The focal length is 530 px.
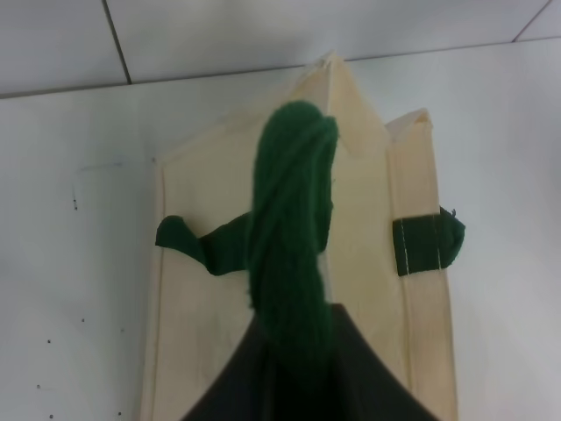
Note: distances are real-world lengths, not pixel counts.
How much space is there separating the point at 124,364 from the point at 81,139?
210mm

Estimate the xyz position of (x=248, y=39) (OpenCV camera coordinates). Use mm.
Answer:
(-28, -151, 482)

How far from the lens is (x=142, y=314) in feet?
1.537

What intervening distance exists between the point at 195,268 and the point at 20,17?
23.8cm

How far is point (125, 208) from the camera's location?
49.1 centimetres

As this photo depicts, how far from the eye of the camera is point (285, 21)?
46.4cm

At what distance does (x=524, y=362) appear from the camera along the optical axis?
0.486 meters

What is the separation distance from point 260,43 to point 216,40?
0.140 ft

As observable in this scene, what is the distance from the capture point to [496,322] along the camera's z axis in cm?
49.3

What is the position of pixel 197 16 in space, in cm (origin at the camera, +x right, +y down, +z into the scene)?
(-6.7, -15.6, 43.7)

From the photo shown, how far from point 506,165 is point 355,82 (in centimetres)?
17.1

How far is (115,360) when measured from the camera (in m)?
0.457

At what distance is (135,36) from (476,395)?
42.6 cm

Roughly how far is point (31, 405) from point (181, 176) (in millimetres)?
228

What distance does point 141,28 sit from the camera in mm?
441

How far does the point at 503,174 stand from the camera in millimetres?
531

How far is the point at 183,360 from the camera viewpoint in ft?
1.469

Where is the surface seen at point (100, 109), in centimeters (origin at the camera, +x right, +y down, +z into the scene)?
(-17.1, -9.4, 51.4)
